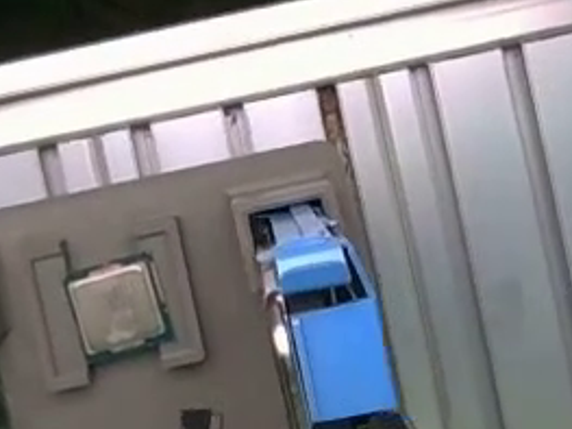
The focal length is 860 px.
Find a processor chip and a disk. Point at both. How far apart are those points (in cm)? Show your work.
Processor chip: pixel (112, 303), depth ≈ 34.0 cm
Disk: pixel (325, 332), depth ≈ 20.1 cm
Difference in the image plane ≈ 7.5 cm
Depth difference = 34.0 - 20.1 = 13.9 cm
Straight-line distance = √(difference in the image plane² + depth difference²) = √(7.5² + 13.9²) = 15.8 cm
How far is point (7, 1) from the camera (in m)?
1.195
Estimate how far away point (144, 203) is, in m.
0.352
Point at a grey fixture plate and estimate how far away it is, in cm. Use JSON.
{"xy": [203, 190], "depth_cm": 35.3}
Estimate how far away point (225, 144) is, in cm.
35.9
